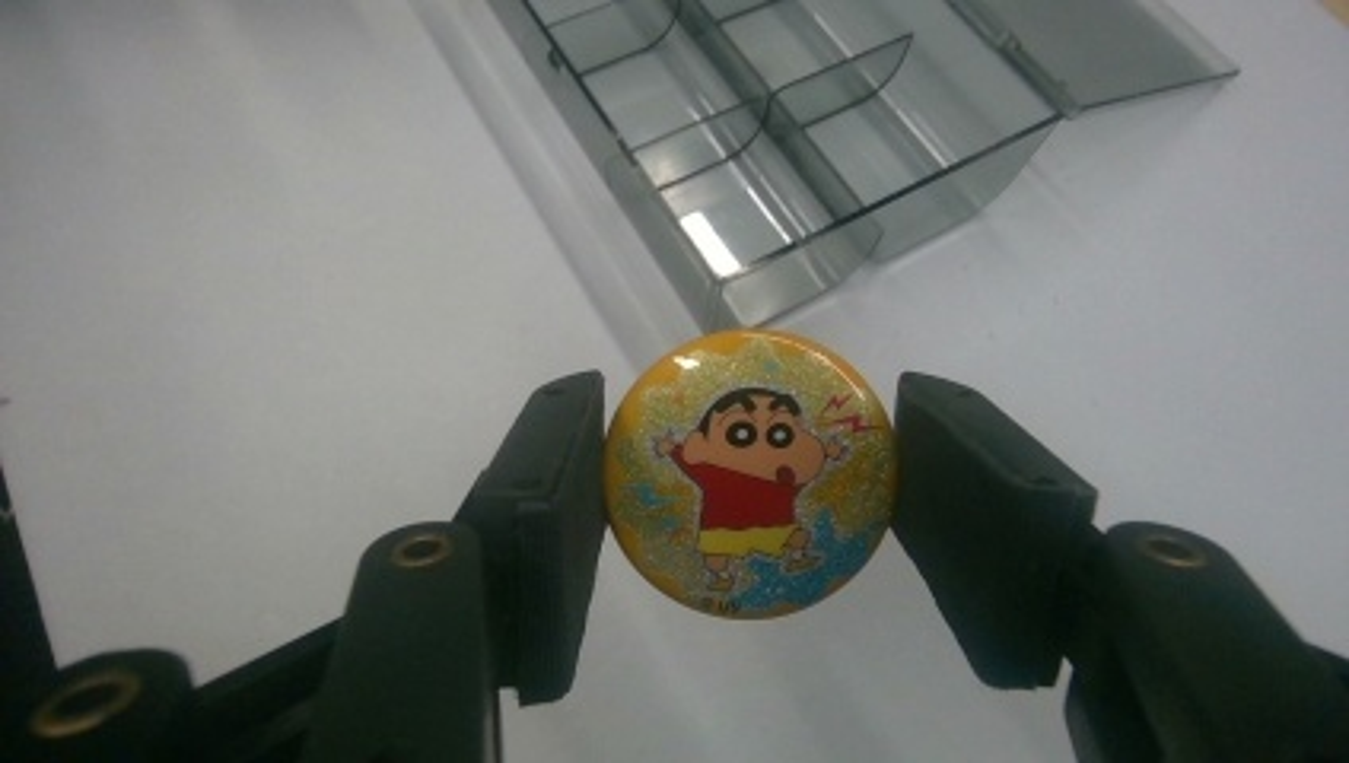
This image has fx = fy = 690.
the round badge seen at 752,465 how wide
0.036 metres wide.
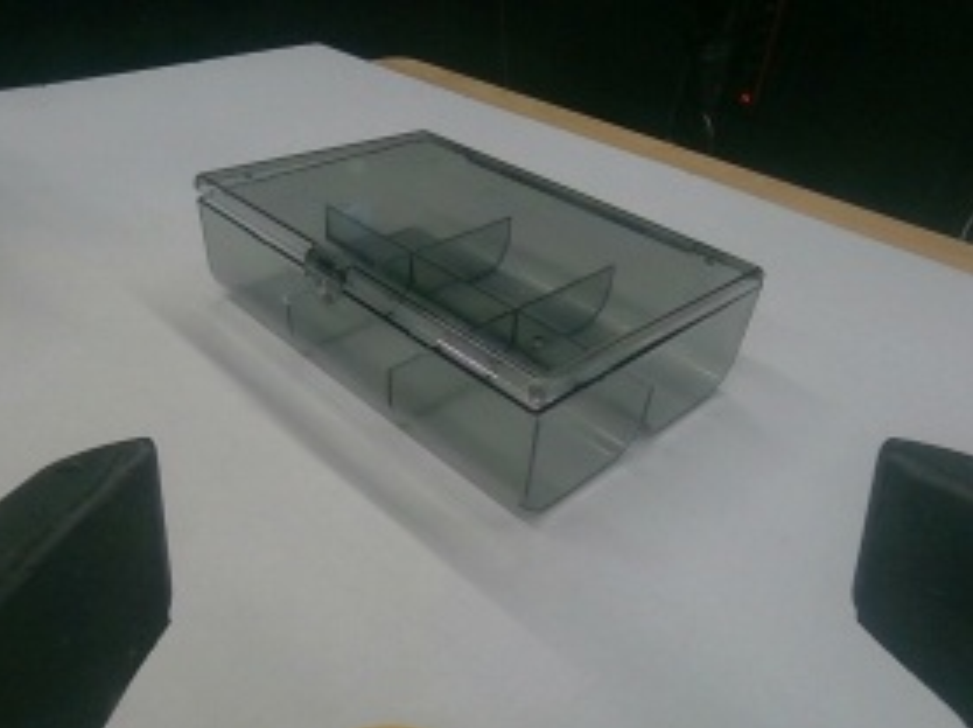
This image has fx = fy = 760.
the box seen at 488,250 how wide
0.197 metres wide.
